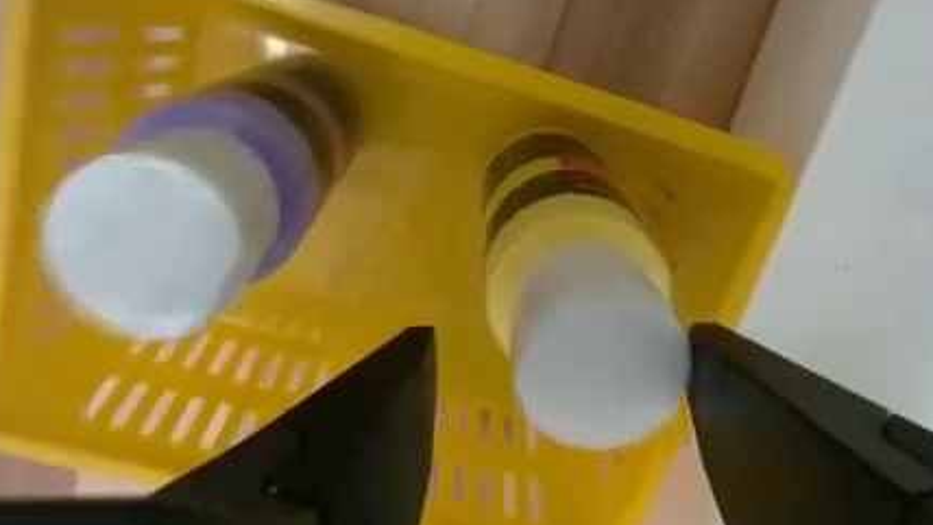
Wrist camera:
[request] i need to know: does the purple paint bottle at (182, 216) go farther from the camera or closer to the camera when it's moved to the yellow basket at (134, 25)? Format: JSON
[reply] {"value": "farther"}
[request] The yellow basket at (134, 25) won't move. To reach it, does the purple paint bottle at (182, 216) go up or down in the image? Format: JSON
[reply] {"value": "up"}
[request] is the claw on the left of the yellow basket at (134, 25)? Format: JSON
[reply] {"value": false}
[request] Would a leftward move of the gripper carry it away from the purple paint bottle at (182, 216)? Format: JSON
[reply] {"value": false}
